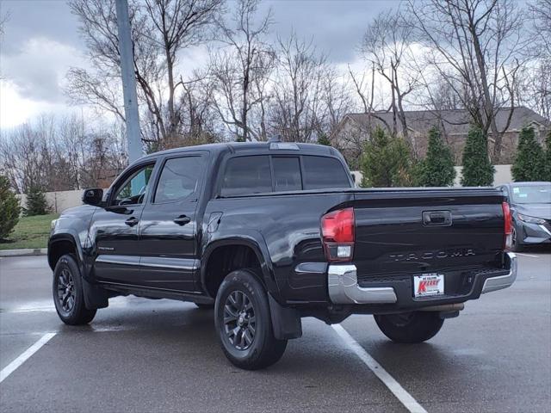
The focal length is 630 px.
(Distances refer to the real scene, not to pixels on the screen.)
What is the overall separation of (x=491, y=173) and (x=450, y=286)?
2791cm

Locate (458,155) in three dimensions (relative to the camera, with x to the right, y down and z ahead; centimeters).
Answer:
(1537, -430, 5272)

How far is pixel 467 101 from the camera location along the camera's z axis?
40562mm

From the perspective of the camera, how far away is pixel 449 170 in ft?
101

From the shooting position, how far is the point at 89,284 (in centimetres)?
732

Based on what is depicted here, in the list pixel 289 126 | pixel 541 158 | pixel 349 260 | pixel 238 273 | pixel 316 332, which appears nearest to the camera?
pixel 349 260

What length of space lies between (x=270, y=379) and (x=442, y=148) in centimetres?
2736

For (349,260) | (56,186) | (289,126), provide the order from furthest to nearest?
(56,186), (289,126), (349,260)

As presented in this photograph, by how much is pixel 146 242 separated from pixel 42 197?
113 feet

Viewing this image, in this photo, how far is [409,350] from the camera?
618cm

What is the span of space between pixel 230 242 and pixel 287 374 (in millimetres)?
1247

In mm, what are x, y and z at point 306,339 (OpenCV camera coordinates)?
(337, 1428, 6738)

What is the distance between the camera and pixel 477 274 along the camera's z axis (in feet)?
16.7

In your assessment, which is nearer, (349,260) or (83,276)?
(349,260)

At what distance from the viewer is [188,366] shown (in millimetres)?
5750

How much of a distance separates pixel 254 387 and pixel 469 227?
2170 mm

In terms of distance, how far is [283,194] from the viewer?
507 cm

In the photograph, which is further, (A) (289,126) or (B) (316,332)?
(A) (289,126)

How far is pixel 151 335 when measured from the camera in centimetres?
707

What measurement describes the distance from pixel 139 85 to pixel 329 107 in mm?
12967

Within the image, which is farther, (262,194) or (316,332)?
(316,332)

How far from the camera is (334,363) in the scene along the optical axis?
576 centimetres

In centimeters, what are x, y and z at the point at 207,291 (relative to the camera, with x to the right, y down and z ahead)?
(-63, 79, 587)
